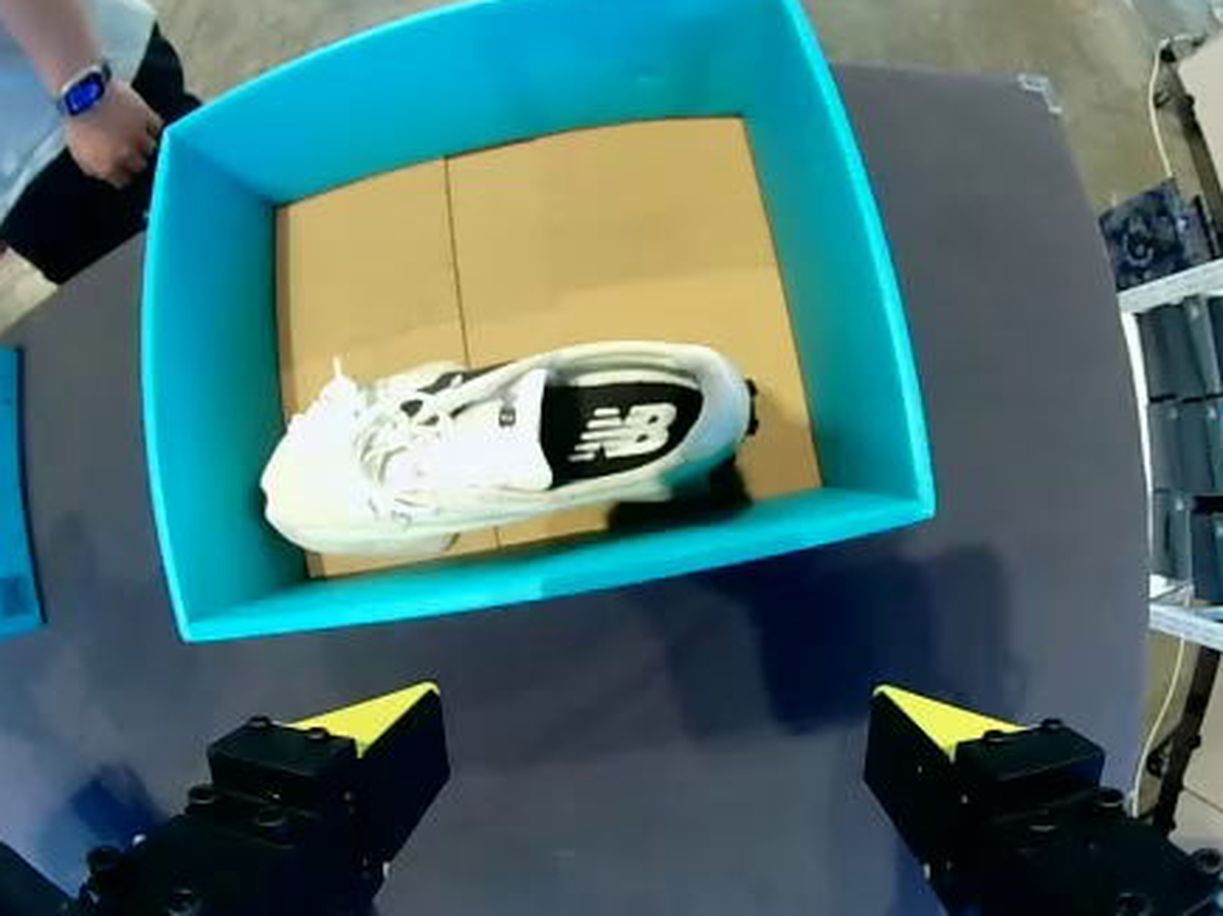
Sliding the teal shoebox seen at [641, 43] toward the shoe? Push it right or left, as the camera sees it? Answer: left
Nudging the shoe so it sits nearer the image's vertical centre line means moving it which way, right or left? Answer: right
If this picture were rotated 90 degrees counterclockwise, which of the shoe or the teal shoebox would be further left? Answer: the teal shoebox
